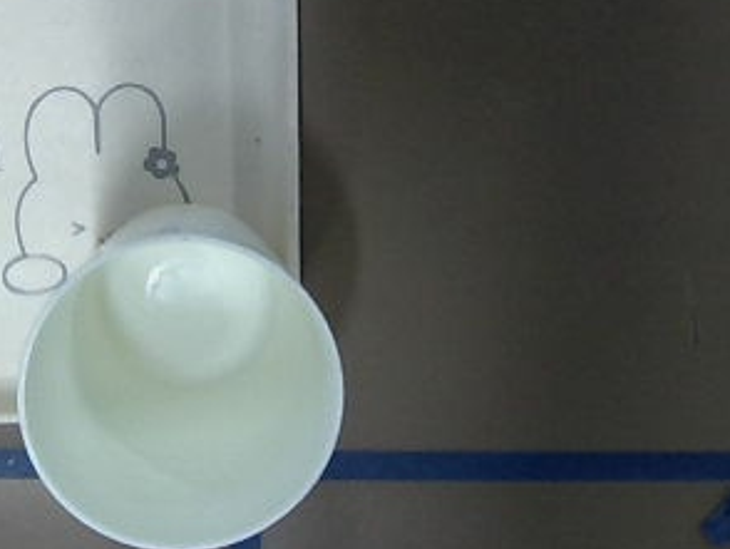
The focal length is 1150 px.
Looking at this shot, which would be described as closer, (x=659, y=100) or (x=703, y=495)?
(x=659, y=100)

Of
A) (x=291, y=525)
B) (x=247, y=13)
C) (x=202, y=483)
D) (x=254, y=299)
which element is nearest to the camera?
(x=202, y=483)

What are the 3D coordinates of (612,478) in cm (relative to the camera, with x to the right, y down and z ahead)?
(7.8, 6.5, 39.0)

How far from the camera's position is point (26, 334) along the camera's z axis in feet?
1.144

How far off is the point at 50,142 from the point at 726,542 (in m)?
0.252

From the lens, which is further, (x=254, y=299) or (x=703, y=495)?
(x=703, y=495)

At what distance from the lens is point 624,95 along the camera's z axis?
355mm

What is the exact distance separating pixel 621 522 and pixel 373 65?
0.560 feet

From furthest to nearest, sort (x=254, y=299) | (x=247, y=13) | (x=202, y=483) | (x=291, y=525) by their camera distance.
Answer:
(x=291, y=525), (x=254, y=299), (x=247, y=13), (x=202, y=483)

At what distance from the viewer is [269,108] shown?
1.109 ft

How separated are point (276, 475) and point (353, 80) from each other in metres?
0.121

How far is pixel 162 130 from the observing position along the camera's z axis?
337 millimetres

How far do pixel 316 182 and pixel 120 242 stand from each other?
8.9 cm

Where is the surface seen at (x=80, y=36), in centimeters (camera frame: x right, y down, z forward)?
(-8.3, -6.9, 32.6)

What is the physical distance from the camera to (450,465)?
0.381 m

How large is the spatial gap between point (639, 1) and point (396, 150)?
84mm

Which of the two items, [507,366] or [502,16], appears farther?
[507,366]

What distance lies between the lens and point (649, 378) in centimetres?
38.2

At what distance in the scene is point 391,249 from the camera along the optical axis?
359mm

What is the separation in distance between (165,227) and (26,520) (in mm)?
137

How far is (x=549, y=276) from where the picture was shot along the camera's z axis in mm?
368

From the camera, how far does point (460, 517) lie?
1.269ft

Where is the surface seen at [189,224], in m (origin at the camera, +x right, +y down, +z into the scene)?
(-0.044, -0.012, 0.288)
